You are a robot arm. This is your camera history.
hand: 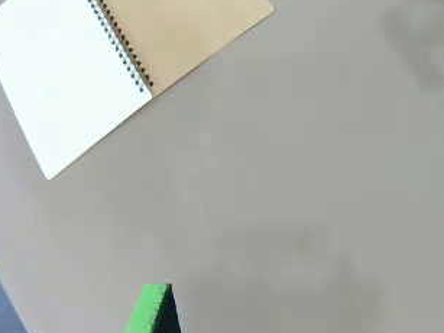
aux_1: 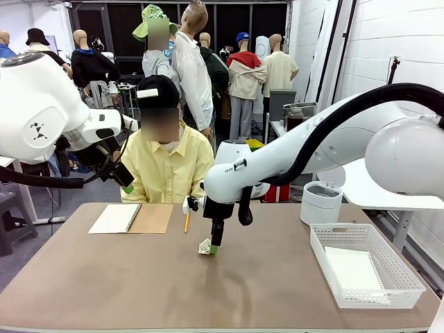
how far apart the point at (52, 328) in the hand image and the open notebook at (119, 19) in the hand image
0.322 m.

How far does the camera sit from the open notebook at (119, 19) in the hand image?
0.505 m.

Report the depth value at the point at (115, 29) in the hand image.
0.504 m.

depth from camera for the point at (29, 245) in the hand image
0.524 m.

